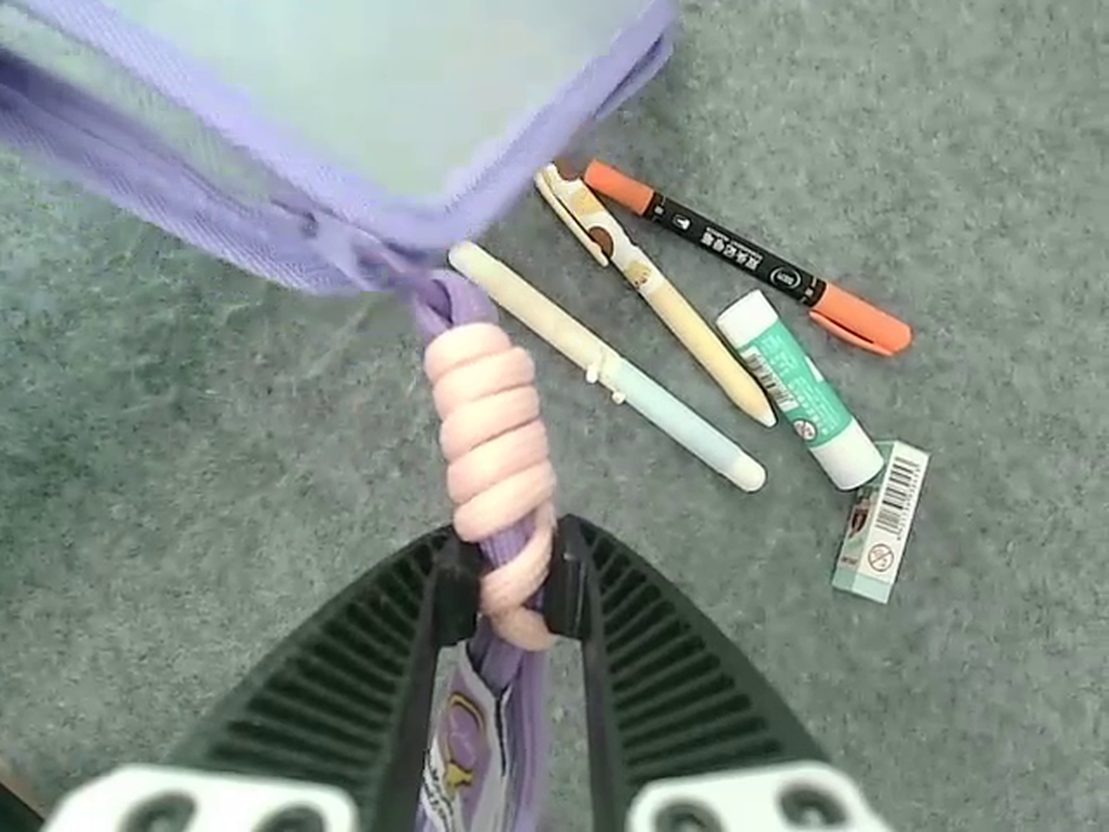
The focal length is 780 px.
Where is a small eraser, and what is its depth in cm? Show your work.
Pixel: (882, 522)
Edges: (859, 595), (902, 442)
Size in pixels = √((902 - 859)² + (595 - 442)²) = 159 px
Physical size ≈ 5.9 cm
Distance = focal length · physical size / size in pixels = 780 · 5.9 / 159 = 28.9 cm
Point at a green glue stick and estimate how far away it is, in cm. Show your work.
Pixel: (797, 390)
Edges: (735, 304), (867, 482)
Size in pixels = √((867 - 735)² + (482 - 304)²) = 222 px
Physical size ≈ 8.2 cm
Distance = focal length · physical size / size in pixels = 780 · 8.2 / 222 = 28.8 cm
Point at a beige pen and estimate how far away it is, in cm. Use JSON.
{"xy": [659, 295], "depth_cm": 28.4}
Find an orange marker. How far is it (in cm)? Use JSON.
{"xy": [745, 259], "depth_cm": 29.1}
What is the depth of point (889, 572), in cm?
28.5
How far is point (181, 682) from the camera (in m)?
0.255
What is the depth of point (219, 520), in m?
0.261
